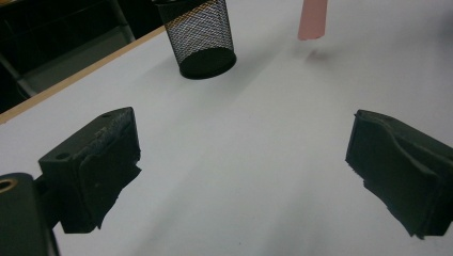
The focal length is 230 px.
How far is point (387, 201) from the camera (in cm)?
7.7
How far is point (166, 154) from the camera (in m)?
0.216
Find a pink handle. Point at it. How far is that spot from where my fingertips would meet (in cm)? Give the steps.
Where the fingertips would meet: pixel (236, 117), depth ≈ 10.8 cm
Pink handle: pixel (312, 17), depth ≈ 25.7 cm
Ahead = object depth - fingertip depth = 25.7 - 10.8 = 14.9 cm
Right of the fingertips ≈ 9.1 cm
Down from the fingertips ≈ -11.9 cm
Total distance = √(ahead² + right² + down²) = √(14.9² + 9.1² + (-11.9)²) = 21.1 cm
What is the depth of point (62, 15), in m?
1.485
